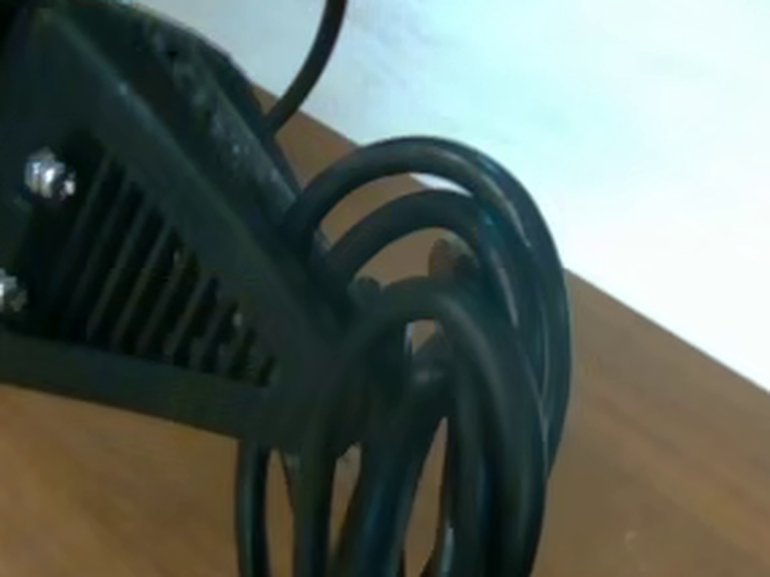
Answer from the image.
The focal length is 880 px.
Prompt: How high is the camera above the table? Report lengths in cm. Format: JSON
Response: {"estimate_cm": 46}

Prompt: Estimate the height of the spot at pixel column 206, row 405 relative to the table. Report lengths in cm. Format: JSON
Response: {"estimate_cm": 35}

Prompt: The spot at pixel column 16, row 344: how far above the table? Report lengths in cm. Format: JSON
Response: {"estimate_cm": 35}

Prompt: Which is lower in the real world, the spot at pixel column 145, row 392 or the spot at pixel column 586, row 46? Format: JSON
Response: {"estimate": "spot at pixel column 586, row 46"}

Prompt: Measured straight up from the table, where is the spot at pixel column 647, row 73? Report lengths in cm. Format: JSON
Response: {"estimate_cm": 18}

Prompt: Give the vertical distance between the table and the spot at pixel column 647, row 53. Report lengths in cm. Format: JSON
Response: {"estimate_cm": 20}

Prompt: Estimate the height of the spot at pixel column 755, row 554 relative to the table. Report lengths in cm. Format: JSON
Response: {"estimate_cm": 0}

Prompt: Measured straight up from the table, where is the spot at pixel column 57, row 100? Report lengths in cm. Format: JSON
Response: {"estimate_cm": 38}

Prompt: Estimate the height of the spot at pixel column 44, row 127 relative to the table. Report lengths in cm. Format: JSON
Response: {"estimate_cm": 38}

